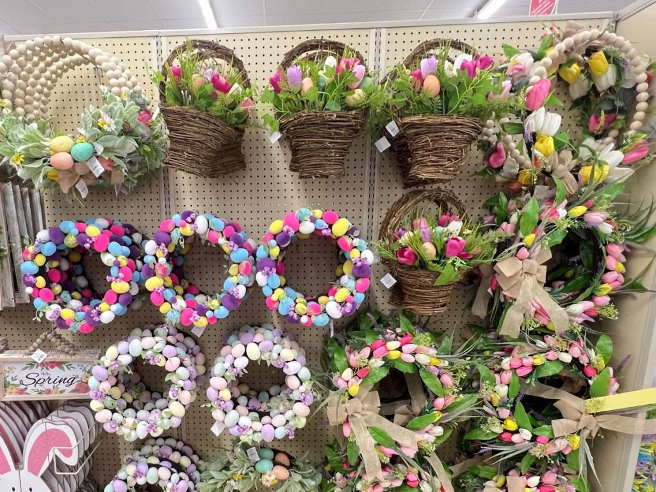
Prompt: Length of the straight line joining the woven twig basket @ x=433, y=132 and the tan ribbon bow @ x=365, y=419? Round it.
Response: Roughly 3 feet.

Prompt: Depth to the woven twig basket @ x=433, y=132, please. Round it.
Response: The camera is 4 feet from the woven twig basket @ x=433, y=132.

Prompt: How do the woven twig basket @ x=433, y=132 and the green leaf @ x=529, y=217 compare in size? Which is bigger?
Response: The woven twig basket is larger.

Prompt: Could you tell me whether the green leaf @ x=529, y=217 would fit into a gap 0.24 feet wide?
Response: yes

